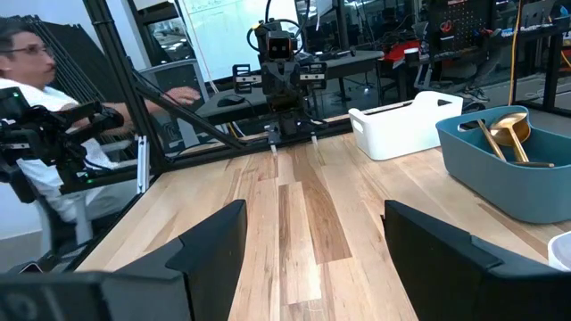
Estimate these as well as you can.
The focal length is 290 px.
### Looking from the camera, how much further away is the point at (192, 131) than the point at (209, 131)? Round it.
around 51 inches

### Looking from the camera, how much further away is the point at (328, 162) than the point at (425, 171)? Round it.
around 5 inches

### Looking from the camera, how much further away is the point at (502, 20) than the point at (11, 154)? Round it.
around 59 inches

